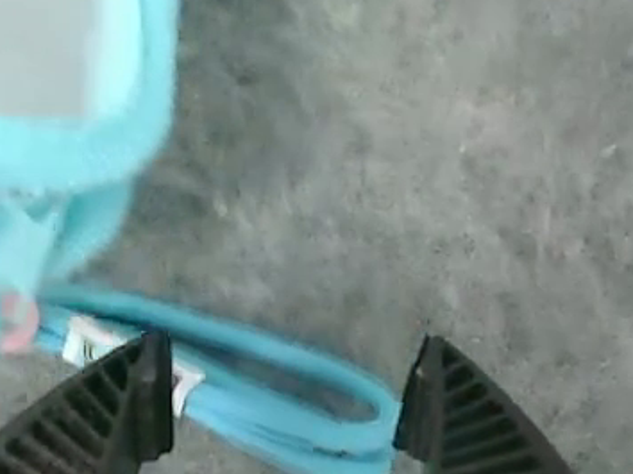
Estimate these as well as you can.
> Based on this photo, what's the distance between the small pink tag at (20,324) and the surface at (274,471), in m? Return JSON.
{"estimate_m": 0.065}
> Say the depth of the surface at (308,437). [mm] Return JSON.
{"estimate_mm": 182}
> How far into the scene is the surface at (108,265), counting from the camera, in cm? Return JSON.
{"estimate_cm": 18.4}
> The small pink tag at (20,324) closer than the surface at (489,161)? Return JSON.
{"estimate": true}
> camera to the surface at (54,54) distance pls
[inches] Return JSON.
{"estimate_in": 7.3}
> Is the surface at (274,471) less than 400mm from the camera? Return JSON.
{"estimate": true}
